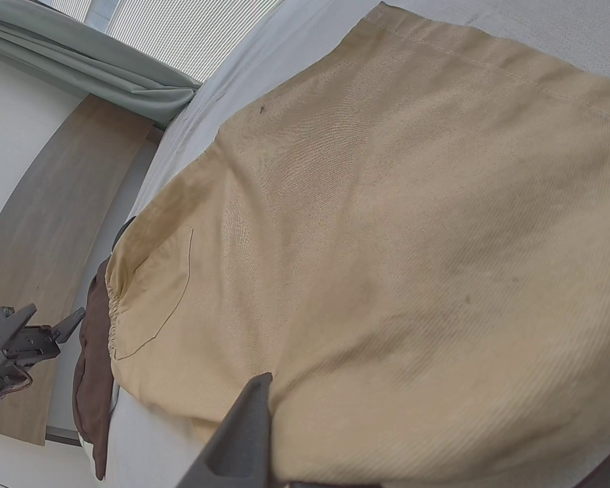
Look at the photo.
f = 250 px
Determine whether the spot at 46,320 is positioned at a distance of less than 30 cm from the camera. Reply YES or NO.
NO
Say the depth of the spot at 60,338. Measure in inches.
About 10.0 in
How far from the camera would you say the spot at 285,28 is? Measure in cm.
About 40.8 cm
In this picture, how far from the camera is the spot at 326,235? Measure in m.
About 0.145 m
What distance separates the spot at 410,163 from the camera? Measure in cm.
About 12.7 cm
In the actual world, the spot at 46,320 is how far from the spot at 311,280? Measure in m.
About 0.984 m
